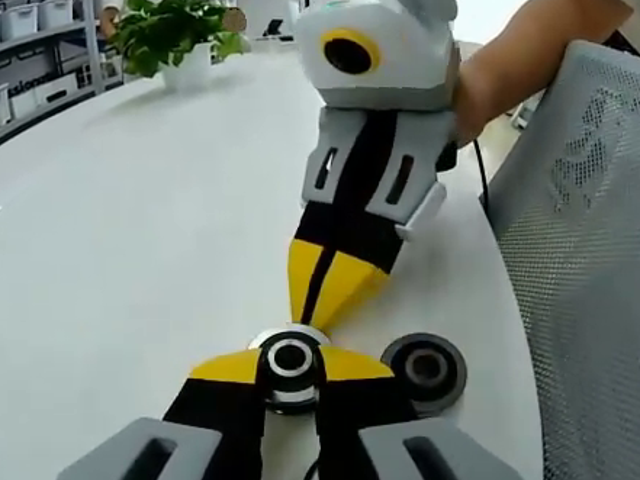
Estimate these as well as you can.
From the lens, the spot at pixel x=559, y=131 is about 185 millimeters away.
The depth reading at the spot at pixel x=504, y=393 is 124 millimeters.
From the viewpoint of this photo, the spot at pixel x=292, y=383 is 121 millimeters away.
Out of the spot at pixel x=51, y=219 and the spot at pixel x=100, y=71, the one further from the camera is the spot at pixel x=100, y=71.
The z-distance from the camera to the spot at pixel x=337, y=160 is 166 millimeters.
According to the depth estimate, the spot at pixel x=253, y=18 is 3909 millimeters from the camera.
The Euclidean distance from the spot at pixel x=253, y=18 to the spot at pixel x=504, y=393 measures 5351 millimeters.
